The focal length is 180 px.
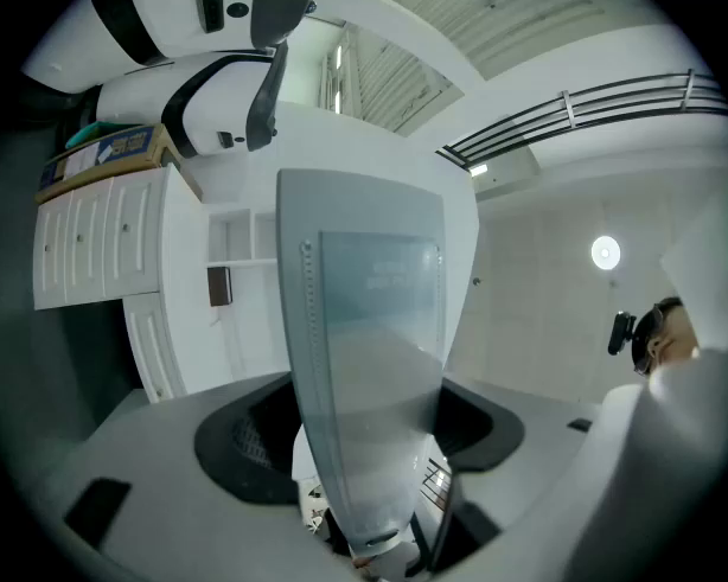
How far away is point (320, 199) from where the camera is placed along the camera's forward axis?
0.208 feet

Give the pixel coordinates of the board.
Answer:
(366, 364)

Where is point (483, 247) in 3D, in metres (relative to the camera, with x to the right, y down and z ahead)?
(2.619, -0.954, 3.454)

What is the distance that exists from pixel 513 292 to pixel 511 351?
1274mm

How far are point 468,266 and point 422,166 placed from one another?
4.383ft

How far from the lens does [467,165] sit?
198.1 cm

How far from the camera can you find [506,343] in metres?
3.186

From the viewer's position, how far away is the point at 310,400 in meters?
0.067

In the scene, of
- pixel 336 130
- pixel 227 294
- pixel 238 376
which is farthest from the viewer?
pixel 336 130

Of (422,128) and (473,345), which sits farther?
(473,345)

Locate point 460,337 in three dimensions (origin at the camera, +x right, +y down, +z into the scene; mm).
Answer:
(2467, 1191, 4197)

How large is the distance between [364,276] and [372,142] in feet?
5.892

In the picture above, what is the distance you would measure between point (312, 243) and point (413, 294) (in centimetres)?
4.7

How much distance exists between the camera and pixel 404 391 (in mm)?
79

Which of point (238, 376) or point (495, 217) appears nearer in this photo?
point (238, 376)

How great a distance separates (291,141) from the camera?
0.980 meters

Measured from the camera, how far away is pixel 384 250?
0.236 feet

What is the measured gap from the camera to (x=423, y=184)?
1611mm
